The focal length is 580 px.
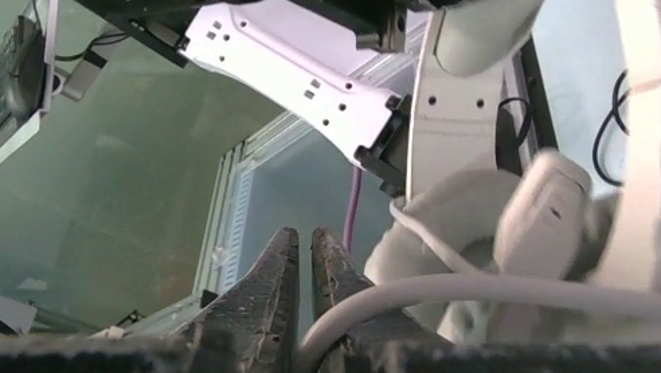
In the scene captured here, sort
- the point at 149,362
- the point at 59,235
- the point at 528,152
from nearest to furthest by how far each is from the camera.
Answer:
the point at 149,362
the point at 528,152
the point at 59,235

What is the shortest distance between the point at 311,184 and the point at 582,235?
68.2 cm

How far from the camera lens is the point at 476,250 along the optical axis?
22.2 centimetres

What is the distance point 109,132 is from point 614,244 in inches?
56.63

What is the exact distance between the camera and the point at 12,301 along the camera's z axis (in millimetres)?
2044

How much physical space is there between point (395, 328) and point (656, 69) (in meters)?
0.066

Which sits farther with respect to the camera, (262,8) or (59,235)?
(59,235)

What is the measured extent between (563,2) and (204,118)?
963mm

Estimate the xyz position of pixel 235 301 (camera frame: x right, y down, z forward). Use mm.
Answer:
(-16, 19, 94)

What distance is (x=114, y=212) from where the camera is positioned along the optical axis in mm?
1658

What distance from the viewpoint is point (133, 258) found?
1.841 meters

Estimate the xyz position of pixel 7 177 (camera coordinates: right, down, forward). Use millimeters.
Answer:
(-869, -23, 1511)

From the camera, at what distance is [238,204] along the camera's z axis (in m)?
0.926

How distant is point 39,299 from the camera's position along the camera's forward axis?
203.8 centimetres

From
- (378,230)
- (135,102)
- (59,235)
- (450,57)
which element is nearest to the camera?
(450,57)

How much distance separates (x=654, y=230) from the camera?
0.339 feet

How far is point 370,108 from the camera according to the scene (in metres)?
0.452

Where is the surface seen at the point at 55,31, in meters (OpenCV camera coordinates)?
(-0.296, -0.167, 0.604)

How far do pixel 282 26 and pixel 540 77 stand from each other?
26.4cm

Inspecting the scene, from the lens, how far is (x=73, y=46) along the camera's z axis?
0.807 meters

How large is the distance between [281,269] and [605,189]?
0.423 meters

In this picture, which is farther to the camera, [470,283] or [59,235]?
[59,235]

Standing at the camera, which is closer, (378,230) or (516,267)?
(516,267)
